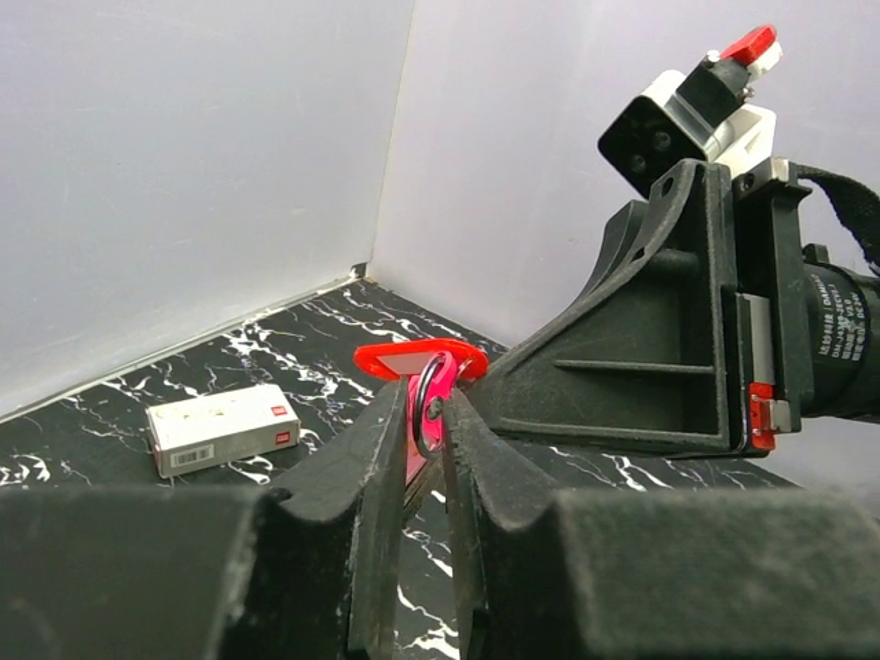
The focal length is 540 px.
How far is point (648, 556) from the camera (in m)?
0.031
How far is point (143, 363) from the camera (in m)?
0.544
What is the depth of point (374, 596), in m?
0.074
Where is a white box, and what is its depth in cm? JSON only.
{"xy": [215, 429], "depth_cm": 43.5}
